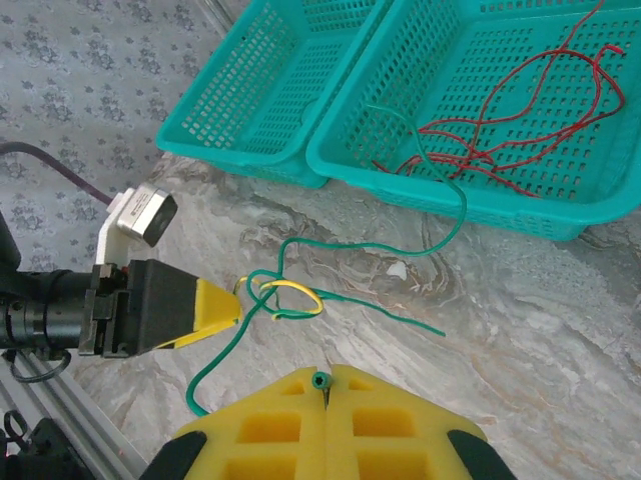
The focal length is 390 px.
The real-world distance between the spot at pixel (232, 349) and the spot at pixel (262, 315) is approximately 5.0 cm.
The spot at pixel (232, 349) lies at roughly 43.3 cm from the camera.
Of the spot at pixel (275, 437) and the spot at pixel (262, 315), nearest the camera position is the spot at pixel (275, 437).
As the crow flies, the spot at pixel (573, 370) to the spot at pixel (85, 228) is 74.8 cm.
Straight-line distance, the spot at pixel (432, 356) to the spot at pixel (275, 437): 28.7 cm.
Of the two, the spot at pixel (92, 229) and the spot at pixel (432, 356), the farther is the spot at pixel (92, 229).
